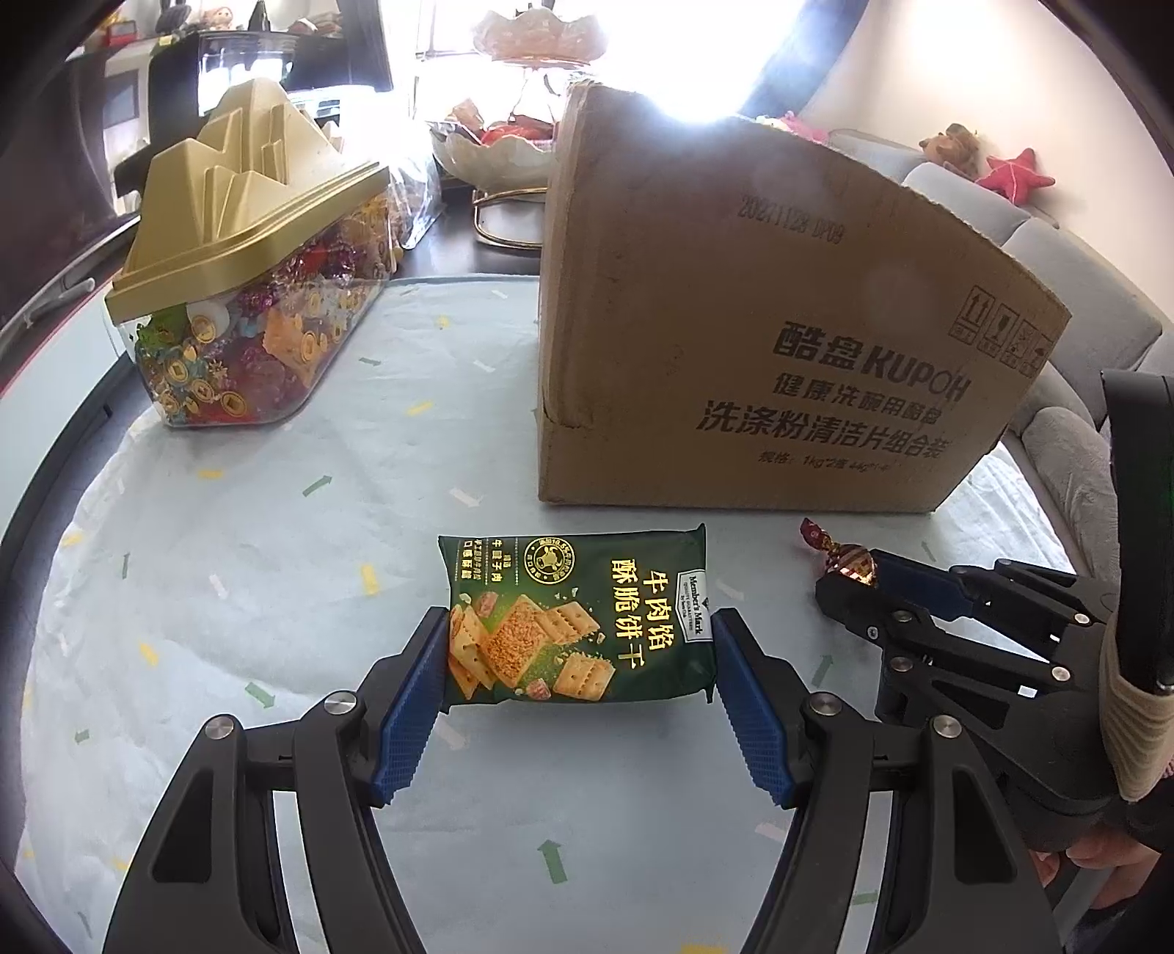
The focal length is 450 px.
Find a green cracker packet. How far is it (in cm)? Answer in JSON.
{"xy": [588, 617], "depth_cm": 11.4}
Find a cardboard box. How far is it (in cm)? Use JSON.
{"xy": [768, 323], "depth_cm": 11.7}
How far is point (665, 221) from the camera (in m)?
0.095
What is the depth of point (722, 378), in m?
0.134
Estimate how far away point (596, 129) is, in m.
0.076
